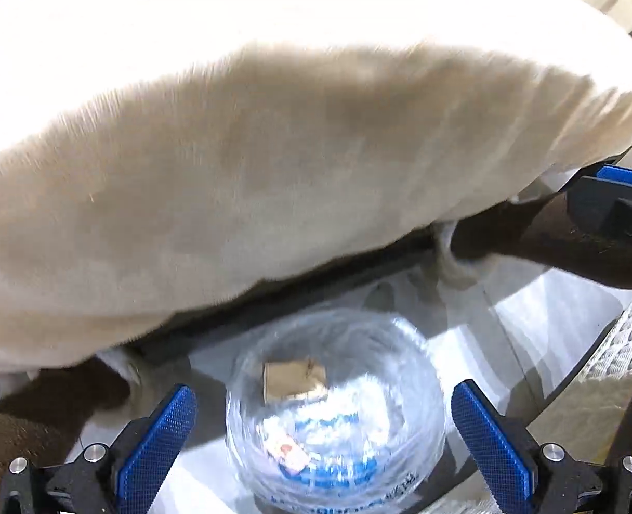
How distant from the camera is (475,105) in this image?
0.433 feet

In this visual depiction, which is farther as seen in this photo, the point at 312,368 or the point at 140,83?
the point at 312,368

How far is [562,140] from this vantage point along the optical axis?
0.192 m

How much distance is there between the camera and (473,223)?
0.411 metres

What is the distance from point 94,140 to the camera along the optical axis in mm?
74

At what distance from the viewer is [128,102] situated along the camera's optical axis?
0.073m

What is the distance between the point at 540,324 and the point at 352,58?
591 mm

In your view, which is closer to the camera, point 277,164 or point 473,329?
point 277,164

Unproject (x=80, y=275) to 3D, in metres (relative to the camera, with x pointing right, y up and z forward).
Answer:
(-0.097, -0.004, 0.107)

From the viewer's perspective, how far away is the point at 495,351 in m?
0.455

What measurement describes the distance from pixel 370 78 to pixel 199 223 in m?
0.085

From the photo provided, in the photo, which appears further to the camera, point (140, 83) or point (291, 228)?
point (291, 228)

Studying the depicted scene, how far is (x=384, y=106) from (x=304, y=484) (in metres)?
0.355

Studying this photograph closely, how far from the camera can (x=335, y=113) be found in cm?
10.9

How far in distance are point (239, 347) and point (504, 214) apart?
397 mm

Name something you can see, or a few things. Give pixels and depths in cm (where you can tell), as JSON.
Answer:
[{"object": "clear plastic bag", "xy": [340, 419]}, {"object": "small pink wrapper", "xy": [286, 451], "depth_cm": 32.7}, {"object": "crumpled brown paper scrap", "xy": [293, 380], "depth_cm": 36.3}]

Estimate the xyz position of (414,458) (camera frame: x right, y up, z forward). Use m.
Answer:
(0.114, -0.229, 0.305)

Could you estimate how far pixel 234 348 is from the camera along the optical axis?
425mm
